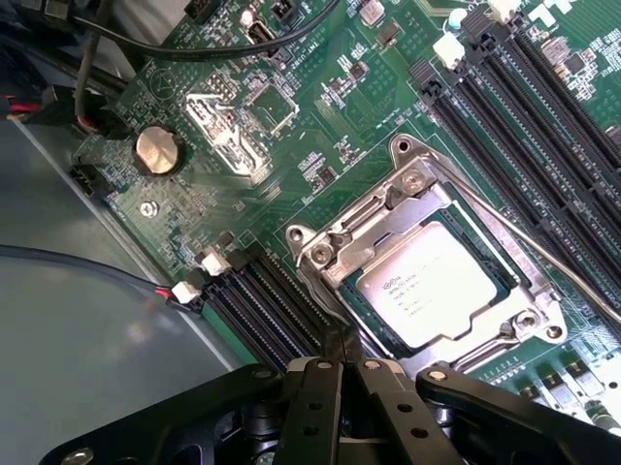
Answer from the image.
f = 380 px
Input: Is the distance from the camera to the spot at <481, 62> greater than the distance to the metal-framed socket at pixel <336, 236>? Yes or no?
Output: no
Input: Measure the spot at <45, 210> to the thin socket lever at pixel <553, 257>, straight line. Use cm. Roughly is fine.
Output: approx 19 centimetres
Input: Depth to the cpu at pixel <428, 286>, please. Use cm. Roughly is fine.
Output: 15 centimetres from the camera.
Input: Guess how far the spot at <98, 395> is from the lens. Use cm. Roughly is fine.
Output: 12 centimetres or so.
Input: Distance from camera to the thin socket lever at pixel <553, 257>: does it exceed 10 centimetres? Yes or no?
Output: yes
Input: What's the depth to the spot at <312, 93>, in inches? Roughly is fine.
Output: 6 inches.
